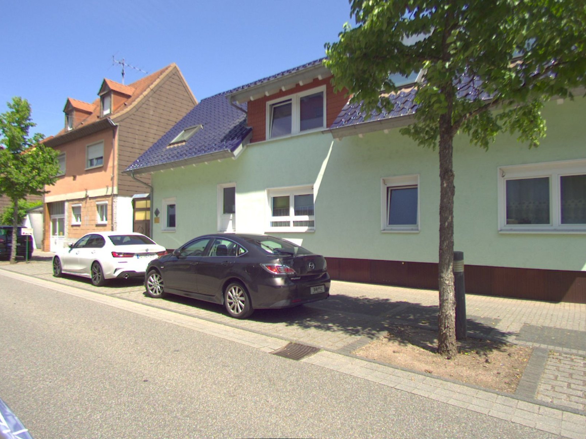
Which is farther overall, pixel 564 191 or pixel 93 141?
pixel 93 141

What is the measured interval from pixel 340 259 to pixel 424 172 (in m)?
3.23

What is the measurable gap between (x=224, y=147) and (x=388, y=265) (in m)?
6.62

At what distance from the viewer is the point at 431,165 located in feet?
29.8

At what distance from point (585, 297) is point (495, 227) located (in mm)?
1999

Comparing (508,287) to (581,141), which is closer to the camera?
(581,141)

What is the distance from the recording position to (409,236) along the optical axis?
9.39 metres

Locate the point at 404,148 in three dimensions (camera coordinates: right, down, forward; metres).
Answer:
(2.87, -1.78, 9.53)

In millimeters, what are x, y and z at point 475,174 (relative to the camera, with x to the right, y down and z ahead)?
(4169, -1007, 8508)

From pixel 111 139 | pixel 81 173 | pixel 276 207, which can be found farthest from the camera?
pixel 81 173

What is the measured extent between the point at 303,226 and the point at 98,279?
19.7 feet

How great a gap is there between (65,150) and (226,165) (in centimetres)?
1479

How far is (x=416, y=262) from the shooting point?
30.4ft

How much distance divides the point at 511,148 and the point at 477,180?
2.98ft

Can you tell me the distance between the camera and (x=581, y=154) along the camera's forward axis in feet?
24.3

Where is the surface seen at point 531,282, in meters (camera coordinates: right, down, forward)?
(5.01, 1.30, 7.86)

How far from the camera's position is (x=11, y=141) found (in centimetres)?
1541

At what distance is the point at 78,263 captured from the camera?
33.3ft

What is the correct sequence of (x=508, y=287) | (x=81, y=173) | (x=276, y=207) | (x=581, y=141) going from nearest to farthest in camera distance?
(x=581, y=141)
(x=508, y=287)
(x=276, y=207)
(x=81, y=173)

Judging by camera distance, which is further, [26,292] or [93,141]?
[93,141]

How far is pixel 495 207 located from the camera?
27.1 ft

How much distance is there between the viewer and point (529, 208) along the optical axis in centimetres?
809

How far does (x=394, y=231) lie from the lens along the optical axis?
9578mm
